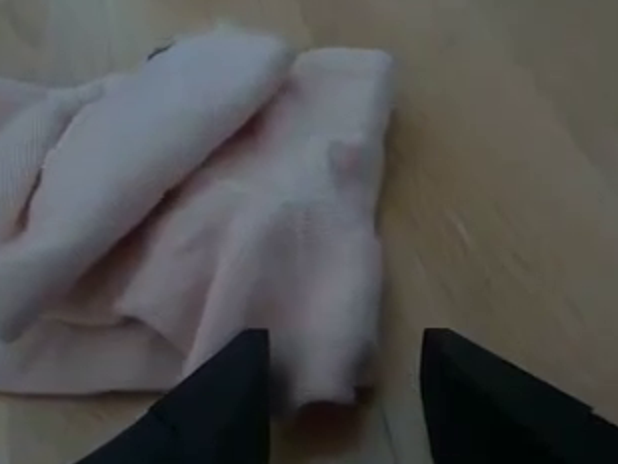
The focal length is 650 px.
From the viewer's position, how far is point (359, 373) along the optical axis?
116 mm

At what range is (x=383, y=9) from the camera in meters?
0.178

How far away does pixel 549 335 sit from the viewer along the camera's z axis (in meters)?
0.123

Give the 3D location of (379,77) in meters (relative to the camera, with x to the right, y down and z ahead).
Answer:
(0.015, -0.033, 0.141)

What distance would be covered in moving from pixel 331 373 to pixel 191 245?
33 millimetres

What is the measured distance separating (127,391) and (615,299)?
95 millimetres

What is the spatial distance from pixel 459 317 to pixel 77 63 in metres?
0.123

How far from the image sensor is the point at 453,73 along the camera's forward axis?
0.163m

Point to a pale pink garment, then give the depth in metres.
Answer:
[39, 223], 0.114 metres

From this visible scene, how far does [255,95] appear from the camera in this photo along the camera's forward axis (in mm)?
127

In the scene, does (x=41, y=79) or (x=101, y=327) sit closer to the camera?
(x=101, y=327)

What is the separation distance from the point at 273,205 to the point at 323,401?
0.037m

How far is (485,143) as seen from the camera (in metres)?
0.150

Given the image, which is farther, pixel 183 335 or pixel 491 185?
pixel 491 185

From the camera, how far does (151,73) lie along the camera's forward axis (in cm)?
13.3

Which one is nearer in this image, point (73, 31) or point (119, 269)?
point (119, 269)

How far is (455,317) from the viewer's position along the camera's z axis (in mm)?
127

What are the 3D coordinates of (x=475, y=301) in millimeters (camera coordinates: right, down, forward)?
(33, 14, 128)
